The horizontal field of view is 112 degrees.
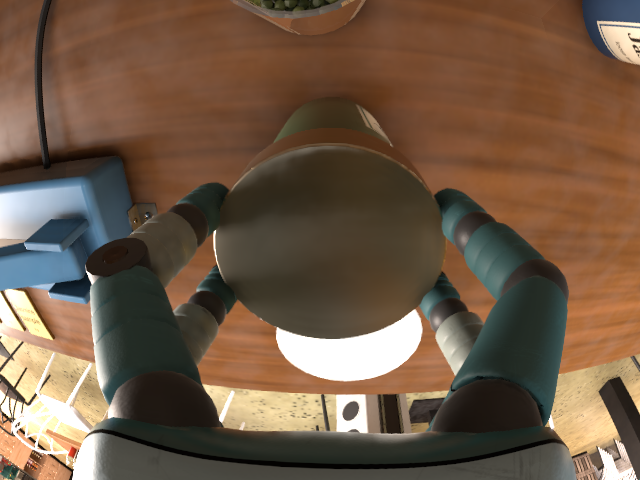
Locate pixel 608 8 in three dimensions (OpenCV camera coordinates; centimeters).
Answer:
(22.3, -17.9, 13.5)

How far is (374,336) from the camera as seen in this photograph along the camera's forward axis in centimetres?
31.6

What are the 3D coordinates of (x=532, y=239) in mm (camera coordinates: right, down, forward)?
(218, -1, 287)

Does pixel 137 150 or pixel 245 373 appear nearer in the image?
pixel 137 150

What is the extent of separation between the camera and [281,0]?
0.17 m

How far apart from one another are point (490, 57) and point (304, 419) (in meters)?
2.54

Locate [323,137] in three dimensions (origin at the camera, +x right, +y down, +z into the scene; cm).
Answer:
(0.1, -3.3, 10.1)

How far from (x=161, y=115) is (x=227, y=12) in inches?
3.92

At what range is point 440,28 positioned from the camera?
195mm

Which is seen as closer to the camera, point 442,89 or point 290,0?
point 290,0

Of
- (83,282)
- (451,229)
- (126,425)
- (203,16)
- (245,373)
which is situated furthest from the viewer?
(245,373)

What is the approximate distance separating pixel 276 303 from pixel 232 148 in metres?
0.17

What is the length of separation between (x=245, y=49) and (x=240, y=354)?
13.43 inches

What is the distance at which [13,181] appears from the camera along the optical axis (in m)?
0.21

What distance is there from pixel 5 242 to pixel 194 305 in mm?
324

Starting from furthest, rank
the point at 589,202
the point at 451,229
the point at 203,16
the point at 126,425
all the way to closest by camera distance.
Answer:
1. the point at 589,202
2. the point at 203,16
3. the point at 451,229
4. the point at 126,425

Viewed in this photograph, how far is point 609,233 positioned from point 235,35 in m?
0.43

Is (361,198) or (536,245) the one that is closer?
(361,198)

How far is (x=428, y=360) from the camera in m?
0.39

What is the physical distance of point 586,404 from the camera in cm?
236.6

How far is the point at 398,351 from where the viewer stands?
29.8cm

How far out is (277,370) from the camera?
1.328 ft

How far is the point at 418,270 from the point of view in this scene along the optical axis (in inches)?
4.65
